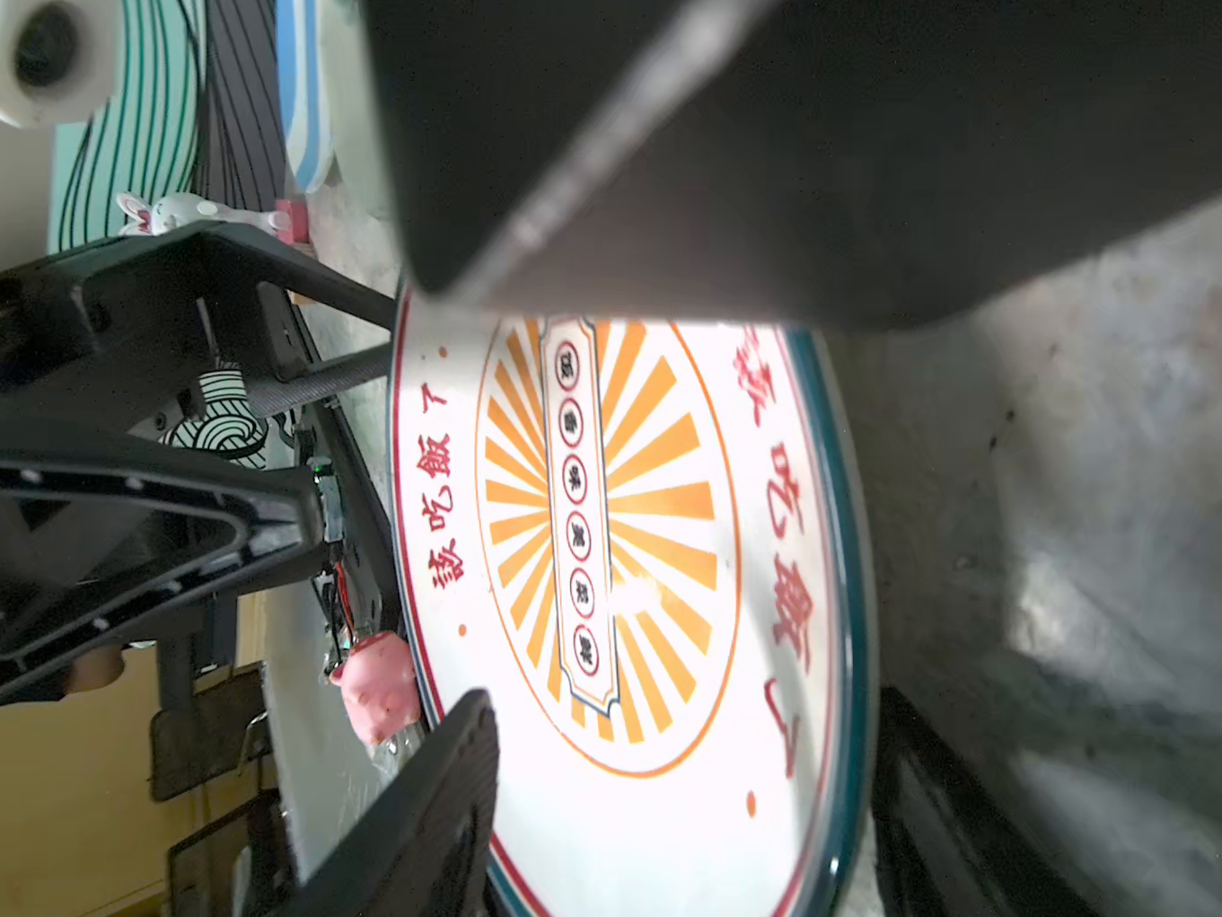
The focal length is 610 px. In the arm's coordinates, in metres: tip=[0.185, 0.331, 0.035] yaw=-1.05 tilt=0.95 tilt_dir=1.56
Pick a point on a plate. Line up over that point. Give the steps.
Plate: pixel (637, 579)
Going straight down, the gripper lands at: (762, 673)
Error right in the image ≈ -0.042 m
Error up in the image ≈ 0.002 m
Image right, in the arm's axes = (cos(yaw), sin(yaw)) = (cos(-1.05), sin(-1.05)) = (0.498, -0.867)
Image up, in the arm's axes = (-sin(yaw), cos(yaw)) = (0.867, 0.498)
Move = error right × image right + error up × image up = -0.042 × (0.498, -0.867) + 0.002 × (0.867, 0.498) = (-0.019, 0.037) m
Target = tip + move = (0.185, 0.331) + (-0.019, 0.037) = (0.166, 0.368) m
Distance to move = √((-0.019)² + 0.037²) = 0.042 m
Lined up before moving (within 0.02 m)? 0.042 ≥ 0.02, so no
